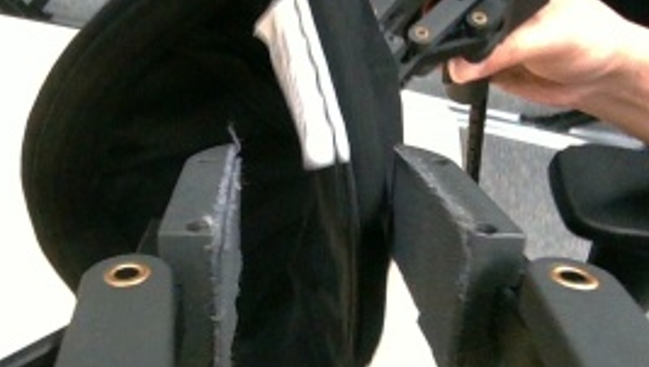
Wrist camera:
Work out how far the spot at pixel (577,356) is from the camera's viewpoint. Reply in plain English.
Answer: Looking through the camera, the spot at pixel (577,356) is about 5.8 cm away.
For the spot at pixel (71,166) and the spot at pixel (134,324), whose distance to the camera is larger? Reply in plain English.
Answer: Measured from the camera, the farther of the spot at pixel (71,166) and the spot at pixel (134,324) is the spot at pixel (71,166).
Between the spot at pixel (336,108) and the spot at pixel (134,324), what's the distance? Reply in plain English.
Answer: As the crow flies, the spot at pixel (336,108) to the spot at pixel (134,324) is 5.3 cm.
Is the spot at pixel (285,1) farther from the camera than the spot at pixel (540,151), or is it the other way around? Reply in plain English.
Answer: Of the two, the spot at pixel (285,1) and the spot at pixel (540,151), the farther is the spot at pixel (540,151).
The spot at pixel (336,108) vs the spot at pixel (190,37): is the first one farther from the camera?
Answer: No
